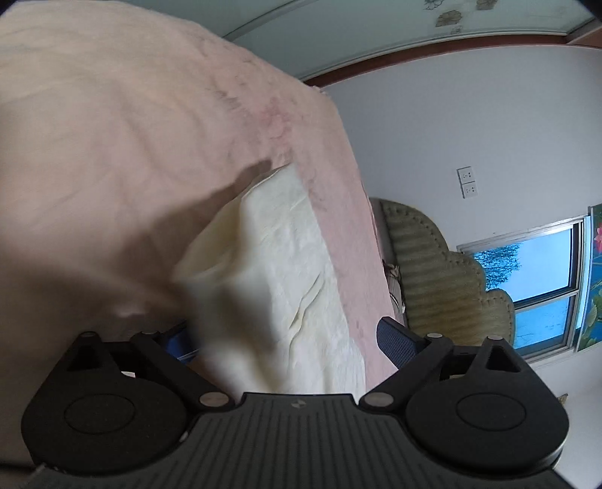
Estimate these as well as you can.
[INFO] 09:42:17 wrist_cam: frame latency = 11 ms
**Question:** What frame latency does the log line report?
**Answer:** 11 ms

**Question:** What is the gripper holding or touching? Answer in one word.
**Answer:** Cloth

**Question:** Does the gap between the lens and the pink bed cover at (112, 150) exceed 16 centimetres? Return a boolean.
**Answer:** False

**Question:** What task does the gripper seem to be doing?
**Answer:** Handling or folding a white cloth

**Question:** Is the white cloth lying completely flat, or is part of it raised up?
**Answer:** Part is raised up

